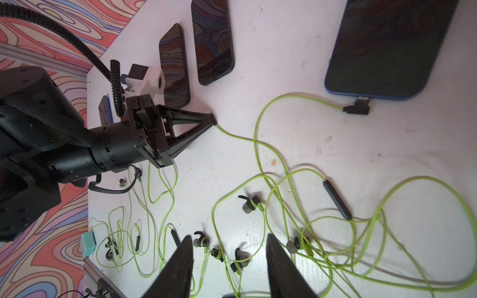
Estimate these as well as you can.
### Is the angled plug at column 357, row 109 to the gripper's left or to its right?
Hmm, right.

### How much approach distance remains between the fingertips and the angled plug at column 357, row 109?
I'd say 9.4 cm.

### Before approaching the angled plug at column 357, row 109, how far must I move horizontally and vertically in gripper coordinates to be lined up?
Move the gripper 11.8 cm right and 4.9 cm up.

